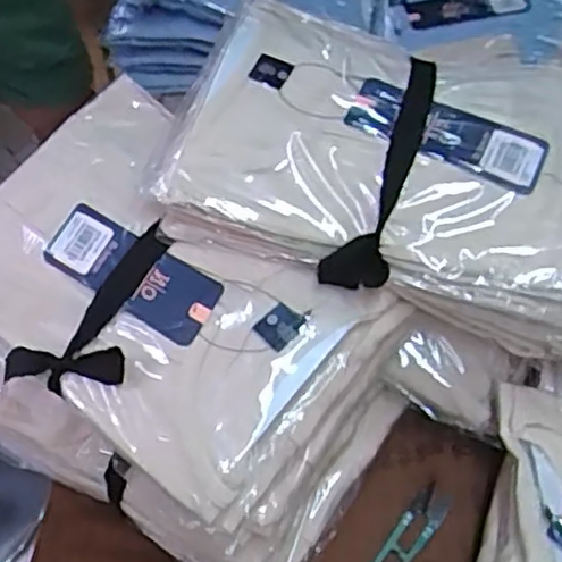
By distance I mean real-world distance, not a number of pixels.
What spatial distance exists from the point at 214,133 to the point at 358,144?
0.090 meters

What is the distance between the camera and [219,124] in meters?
0.483

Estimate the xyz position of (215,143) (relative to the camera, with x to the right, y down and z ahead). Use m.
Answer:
(-0.042, -0.085, 0.474)

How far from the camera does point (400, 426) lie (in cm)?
60.0

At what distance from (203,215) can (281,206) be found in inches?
1.87

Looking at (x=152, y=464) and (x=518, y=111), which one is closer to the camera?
(x=152, y=464)

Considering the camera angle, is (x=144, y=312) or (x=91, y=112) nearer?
(x=144, y=312)

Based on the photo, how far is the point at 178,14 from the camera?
0.780 meters

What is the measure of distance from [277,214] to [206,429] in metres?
0.138

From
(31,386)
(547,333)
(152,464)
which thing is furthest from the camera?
(31,386)

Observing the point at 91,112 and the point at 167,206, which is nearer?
the point at 167,206

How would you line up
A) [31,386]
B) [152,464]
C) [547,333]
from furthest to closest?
[31,386], [547,333], [152,464]

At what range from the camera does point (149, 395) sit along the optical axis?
1.467 feet

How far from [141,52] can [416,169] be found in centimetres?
43.9

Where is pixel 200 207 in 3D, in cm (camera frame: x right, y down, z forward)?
(-4.9, -4.5, 46.0)

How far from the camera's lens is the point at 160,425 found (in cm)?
43.8

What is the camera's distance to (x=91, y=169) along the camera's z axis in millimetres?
513

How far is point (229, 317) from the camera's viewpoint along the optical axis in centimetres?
45.7

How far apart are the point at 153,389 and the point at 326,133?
19.2 cm

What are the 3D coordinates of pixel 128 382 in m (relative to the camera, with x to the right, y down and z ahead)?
(-0.093, 0.062, 0.453)

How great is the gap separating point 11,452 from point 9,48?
25.95 inches

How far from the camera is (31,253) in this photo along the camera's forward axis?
489 mm

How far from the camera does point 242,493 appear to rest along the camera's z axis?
424mm
